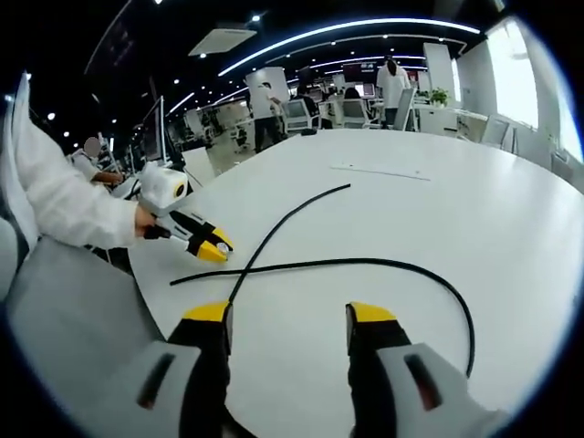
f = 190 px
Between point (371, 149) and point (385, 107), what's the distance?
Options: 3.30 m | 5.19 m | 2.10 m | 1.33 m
2.10 m
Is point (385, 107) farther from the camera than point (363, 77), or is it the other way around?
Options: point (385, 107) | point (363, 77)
point (363, 77)
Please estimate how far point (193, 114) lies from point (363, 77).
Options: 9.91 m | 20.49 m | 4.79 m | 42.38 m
4.79 m
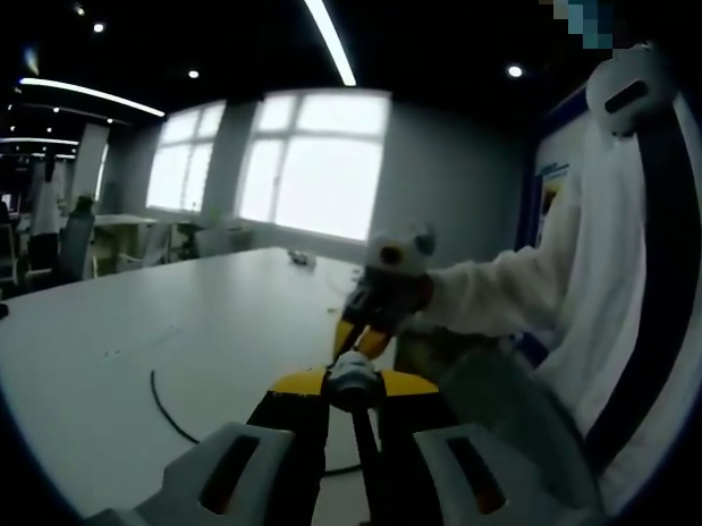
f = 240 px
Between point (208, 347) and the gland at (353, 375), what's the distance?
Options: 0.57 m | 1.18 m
0.57 m
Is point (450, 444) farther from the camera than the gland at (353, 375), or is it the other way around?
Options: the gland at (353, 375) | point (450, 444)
the gland at (353, 375)
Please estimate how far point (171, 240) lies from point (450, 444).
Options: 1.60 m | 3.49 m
3.49 m
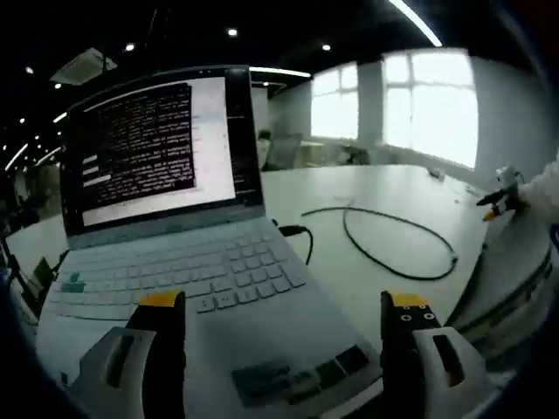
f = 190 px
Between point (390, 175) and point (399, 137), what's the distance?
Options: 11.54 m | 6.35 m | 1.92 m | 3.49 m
1.92 m
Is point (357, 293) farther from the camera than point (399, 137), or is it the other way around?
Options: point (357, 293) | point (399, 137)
point (399, 137)
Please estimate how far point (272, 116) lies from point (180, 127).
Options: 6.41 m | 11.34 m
6.41 m
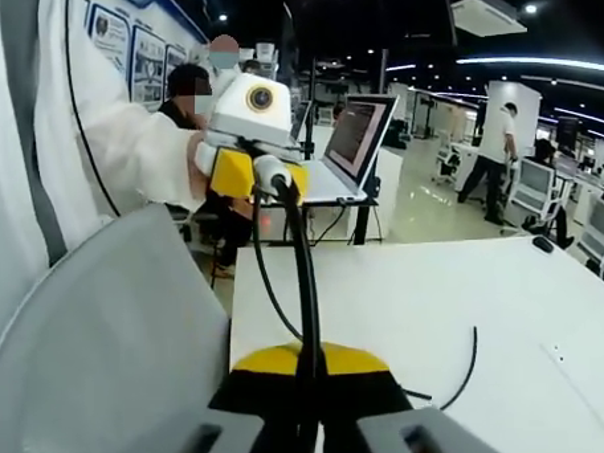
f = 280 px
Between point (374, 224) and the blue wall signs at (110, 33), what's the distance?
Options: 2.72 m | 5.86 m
2.72 m
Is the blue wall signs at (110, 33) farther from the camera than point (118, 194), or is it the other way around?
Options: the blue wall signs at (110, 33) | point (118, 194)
the blue wall signs at (110, 33)
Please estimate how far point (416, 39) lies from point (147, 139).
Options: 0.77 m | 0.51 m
0.51 m
